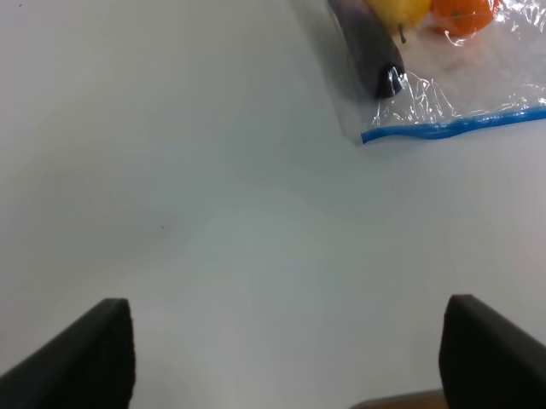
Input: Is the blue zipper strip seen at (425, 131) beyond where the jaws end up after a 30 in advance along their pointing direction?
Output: No
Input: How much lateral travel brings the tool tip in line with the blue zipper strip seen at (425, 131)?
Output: About 121 mm to the right, I think.
